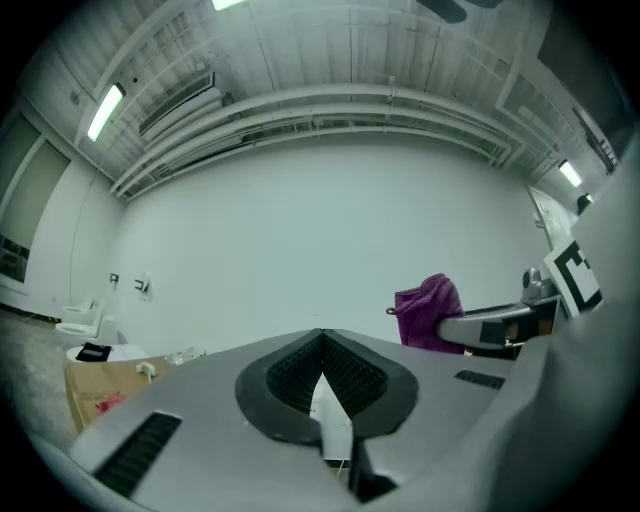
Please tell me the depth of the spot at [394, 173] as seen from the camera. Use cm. 113.4cm.
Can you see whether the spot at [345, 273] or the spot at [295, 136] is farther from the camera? The spot at [295, 136].
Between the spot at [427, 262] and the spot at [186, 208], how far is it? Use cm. 231.0cm.
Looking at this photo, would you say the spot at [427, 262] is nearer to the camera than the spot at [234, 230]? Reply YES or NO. YES.
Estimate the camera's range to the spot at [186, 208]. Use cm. 133.0cm.
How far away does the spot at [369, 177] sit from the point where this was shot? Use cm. 113.9cm.
